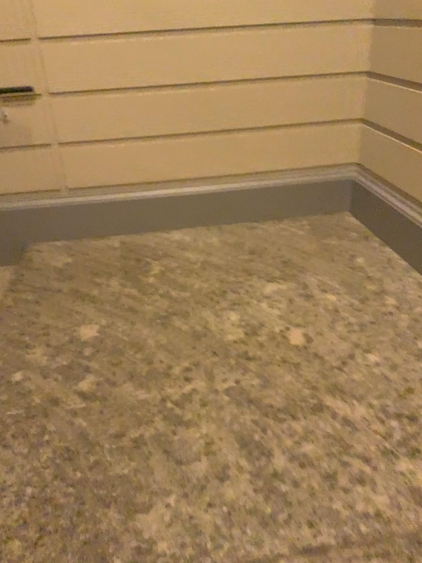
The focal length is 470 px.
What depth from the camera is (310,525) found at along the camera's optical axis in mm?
1375

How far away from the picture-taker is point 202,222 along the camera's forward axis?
132 inches

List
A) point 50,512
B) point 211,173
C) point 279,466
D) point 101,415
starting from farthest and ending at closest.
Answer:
1. point 211,173
2. point 101,415
3. point 279,466
4. point 50,512

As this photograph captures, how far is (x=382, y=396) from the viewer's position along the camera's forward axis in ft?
6.01

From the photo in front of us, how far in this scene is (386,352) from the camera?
206 centimetres

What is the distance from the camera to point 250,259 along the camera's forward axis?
113 inches

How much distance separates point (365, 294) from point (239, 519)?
1.43m

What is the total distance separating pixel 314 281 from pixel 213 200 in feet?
3.54

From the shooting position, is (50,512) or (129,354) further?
(129,354)

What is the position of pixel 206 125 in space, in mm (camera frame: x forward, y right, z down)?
(3143, -23, -1002)

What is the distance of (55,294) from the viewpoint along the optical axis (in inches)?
102

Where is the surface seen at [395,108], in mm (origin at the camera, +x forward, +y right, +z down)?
(2707, 1068, -964)

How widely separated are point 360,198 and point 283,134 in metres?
0.69

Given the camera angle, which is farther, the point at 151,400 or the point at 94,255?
the point at 94,255

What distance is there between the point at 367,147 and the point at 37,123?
2149mm

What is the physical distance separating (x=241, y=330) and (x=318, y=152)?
1.69 m

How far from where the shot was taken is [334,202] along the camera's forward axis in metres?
3.44

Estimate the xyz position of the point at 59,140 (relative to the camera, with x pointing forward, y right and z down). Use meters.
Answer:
(3.03, -0.97, -0.87)

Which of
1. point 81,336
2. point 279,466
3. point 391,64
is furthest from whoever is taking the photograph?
point 391,64

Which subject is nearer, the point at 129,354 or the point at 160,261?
the point at 129,354

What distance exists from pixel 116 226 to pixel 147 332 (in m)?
1.26

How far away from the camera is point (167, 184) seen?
3277mm

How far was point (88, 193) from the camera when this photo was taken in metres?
3.20
